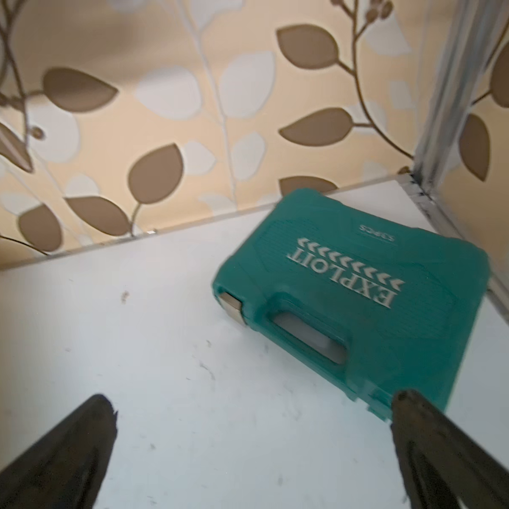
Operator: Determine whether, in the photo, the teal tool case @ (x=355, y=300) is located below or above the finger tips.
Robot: Above
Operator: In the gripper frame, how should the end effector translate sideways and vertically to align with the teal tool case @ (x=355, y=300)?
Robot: Right by 10.3 centimeters and down by 7.8 centimeters
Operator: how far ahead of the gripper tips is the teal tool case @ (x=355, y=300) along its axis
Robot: 17.1 centimeters
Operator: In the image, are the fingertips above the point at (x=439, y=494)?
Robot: Yes
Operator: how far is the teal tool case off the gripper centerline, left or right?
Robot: Right by 10.3 centimeters
